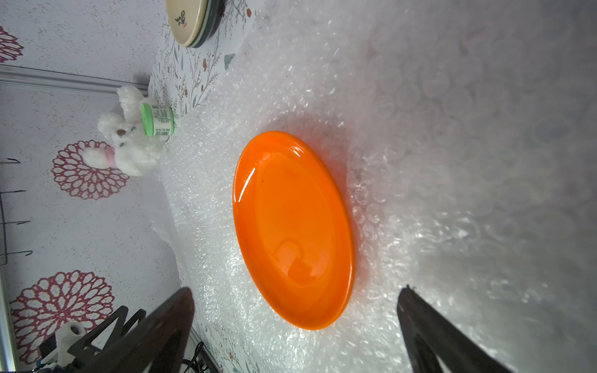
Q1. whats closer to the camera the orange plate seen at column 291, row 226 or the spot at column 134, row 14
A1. orange plate seen at column 291, row 226

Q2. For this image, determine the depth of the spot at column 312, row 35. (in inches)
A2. 6.0

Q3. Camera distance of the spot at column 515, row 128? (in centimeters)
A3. 8.3

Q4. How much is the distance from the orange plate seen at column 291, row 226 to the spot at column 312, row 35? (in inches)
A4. 5.6

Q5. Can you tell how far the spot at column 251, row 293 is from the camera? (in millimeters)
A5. 287

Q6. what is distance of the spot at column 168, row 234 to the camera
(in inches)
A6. 29.2

